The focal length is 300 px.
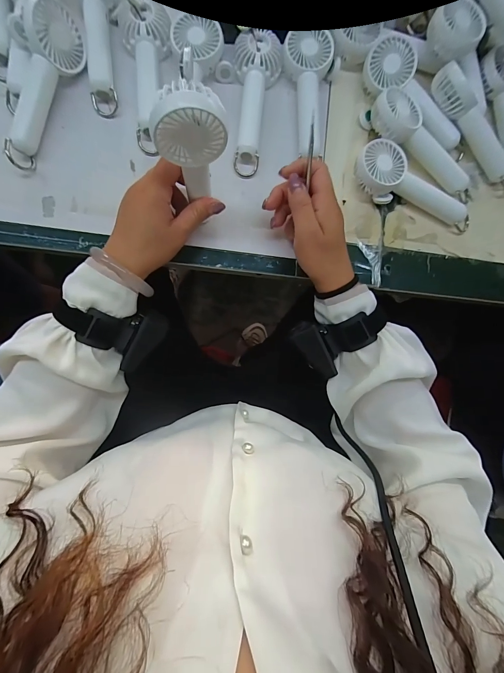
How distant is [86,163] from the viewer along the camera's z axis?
1.112 feet

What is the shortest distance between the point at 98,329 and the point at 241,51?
1.159ft

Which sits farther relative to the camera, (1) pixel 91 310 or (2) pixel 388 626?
(1) pixel 91 310

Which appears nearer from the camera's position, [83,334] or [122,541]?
[122,541]

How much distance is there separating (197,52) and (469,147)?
13.70 inches

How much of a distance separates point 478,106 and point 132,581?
55.8cm

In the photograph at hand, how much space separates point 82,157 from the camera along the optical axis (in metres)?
0.34

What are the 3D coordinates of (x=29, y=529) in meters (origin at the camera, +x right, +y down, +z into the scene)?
(-0.129, 0.112, 0.173)

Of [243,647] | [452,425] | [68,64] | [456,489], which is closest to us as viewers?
[243,647]

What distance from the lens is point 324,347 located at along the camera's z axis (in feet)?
1.09

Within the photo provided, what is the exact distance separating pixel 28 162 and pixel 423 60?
46.9cm

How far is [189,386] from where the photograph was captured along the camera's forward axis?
1.418ft

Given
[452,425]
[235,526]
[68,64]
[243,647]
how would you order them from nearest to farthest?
1. [243,647]
2. [235,526]
3. [68,64]
4. [452,425]

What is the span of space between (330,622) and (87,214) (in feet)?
1.34

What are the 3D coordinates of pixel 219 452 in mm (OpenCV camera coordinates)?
(-26, 94, 242)

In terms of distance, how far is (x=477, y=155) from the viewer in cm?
37.9

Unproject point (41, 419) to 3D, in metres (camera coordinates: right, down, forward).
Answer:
(-0.187, 0.074, 0.265)

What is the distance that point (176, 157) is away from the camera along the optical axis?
247mm

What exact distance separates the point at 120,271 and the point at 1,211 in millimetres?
175

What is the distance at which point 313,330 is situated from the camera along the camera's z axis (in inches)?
12.74

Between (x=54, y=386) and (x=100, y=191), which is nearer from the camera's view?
(x=54, y=386)

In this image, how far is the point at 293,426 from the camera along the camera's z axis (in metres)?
0.35

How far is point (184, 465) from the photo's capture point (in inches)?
8.69
